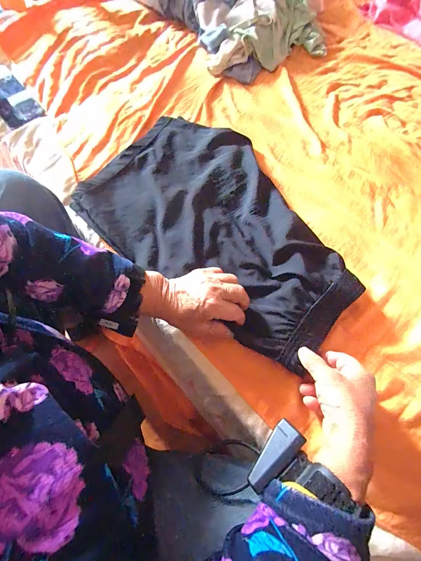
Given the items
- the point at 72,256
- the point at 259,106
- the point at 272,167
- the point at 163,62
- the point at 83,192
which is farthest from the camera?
the point at 163,62

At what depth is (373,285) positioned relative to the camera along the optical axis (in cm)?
42.5

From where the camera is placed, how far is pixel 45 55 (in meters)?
0.603

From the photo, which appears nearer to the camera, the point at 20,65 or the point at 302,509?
the point at 302,509

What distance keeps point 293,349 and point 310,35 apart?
78.6 cm

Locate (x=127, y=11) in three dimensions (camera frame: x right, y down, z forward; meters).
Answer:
(-0.210, -0.677, 0.690)

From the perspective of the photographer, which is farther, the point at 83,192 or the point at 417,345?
the point at 83,192

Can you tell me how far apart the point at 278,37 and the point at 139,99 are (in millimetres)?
376

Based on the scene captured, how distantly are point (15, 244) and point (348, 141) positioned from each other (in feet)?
1.960

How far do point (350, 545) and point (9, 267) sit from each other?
35.6 centimetres

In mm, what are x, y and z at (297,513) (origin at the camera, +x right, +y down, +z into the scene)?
(69, 184, 216)

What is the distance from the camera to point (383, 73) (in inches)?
26.09

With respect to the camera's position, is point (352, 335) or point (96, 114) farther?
point (96, 114)

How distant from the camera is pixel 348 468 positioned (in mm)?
237

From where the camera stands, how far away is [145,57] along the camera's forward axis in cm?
65.4

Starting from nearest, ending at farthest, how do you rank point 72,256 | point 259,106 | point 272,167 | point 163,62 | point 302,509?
point 302,509, point 72,256, point 272,167, point 259,106, point 163,62

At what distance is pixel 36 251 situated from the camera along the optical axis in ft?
0.863

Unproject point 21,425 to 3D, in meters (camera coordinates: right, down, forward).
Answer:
(-0.119, 0.091, 0.172)

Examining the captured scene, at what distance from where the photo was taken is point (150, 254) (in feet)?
1.424

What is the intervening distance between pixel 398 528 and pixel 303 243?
359 millimetres

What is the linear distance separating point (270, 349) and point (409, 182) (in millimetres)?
426

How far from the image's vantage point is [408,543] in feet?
0.987

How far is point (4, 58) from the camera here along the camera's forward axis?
23.21 inches
